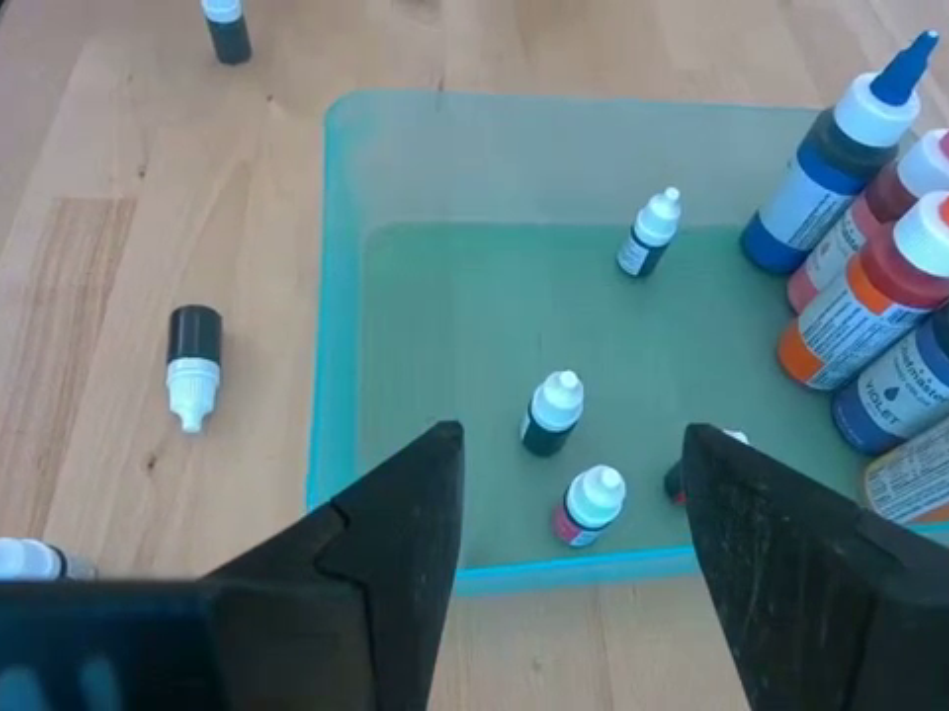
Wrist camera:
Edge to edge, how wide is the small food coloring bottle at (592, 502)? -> The width across the small food coloring bottle at (592, 502) works out to 0.7 inches.
